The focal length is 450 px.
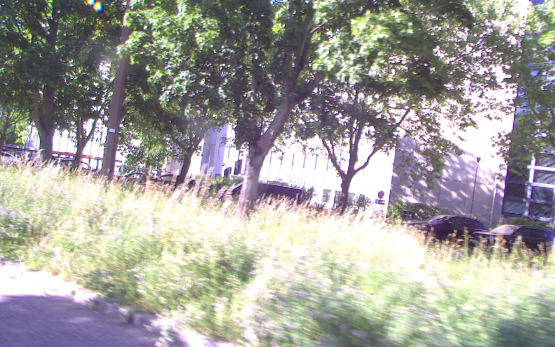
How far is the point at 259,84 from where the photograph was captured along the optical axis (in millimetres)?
16708

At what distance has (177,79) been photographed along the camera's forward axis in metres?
13.1

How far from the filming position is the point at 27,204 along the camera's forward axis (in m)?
7.69

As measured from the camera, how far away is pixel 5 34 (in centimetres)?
1676

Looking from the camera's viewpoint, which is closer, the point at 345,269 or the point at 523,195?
the point at 345,269

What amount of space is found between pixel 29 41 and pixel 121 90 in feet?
16.0

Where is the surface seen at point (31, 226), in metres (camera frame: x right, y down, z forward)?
(-3.50, 0.74, 6.69)

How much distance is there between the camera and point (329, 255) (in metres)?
5.95

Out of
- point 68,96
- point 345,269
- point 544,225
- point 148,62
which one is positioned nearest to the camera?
point 345,269

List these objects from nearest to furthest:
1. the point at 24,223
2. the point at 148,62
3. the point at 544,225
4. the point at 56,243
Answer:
the point at 56,243 → the point at 24,223 → the point at 148,62 → the point at 544,225

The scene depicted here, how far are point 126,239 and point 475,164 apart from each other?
30.4 m

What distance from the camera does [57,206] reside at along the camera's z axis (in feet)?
22.9

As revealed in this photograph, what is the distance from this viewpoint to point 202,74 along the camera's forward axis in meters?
17.2

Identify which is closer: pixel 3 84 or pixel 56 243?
pixel 56 243

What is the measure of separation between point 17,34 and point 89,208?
1483cm

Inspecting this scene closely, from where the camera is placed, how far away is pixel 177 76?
1527 centimetres

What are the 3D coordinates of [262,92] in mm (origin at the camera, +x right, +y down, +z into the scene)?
(-464, -2446, 14359)

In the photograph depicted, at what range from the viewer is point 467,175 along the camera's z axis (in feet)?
105

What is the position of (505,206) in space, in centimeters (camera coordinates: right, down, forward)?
(1590, 219, 3045)

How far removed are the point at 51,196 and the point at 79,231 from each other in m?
2.11

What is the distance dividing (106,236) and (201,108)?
35.4ft

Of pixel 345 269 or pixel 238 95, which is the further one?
pixel 238 95

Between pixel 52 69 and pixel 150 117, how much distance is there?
4.50 m
